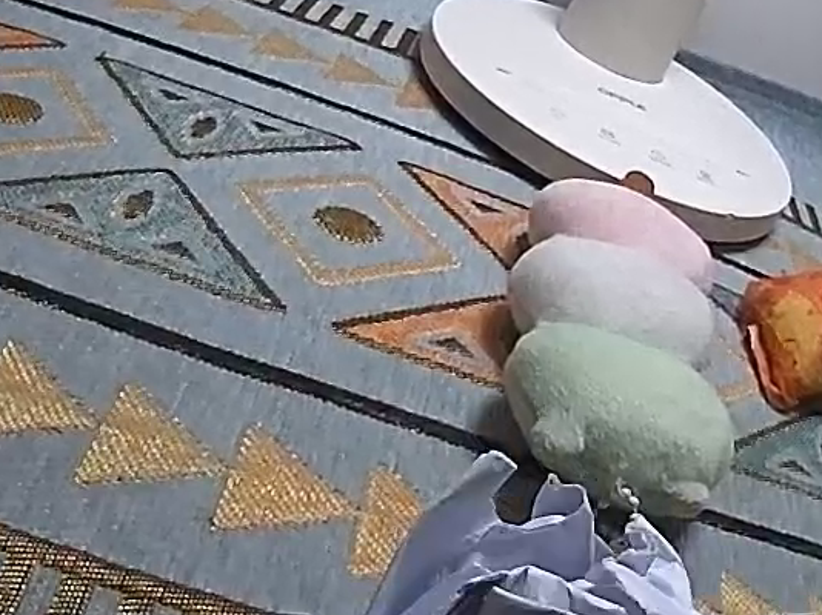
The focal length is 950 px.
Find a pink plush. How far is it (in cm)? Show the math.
Position in the image: (587, 208)
Opposite edges: (533, 203), (707, 248)
Size in the image = √((707 − 533)² + (248 − 203)²) = 180 px
True size ≈ 5.2 cm
Distance = focal length × true size ÷ size in the image = 950 × 5.2 ÷ 180 = 27.4 cm
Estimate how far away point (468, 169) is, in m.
0.294
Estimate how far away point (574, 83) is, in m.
0.344
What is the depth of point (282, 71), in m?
0.290
